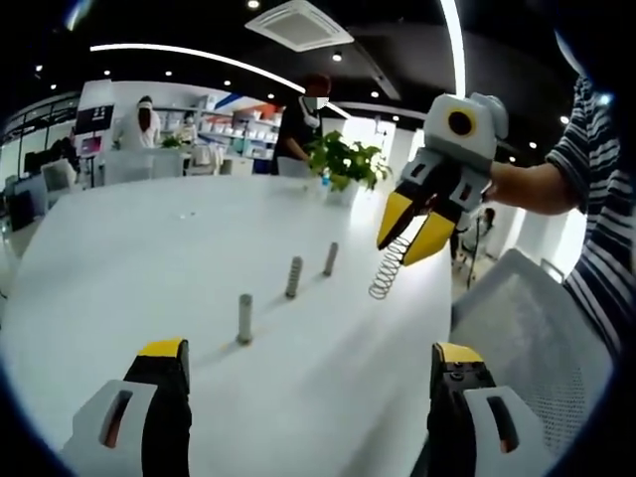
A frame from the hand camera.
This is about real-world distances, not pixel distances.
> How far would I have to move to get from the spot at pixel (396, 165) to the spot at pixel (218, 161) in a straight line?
3.892 metres.
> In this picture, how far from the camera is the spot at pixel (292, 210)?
0.676 metres.
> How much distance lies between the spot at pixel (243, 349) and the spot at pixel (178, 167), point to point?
1.120 metres.
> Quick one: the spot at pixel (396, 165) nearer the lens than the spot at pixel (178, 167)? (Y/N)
N.
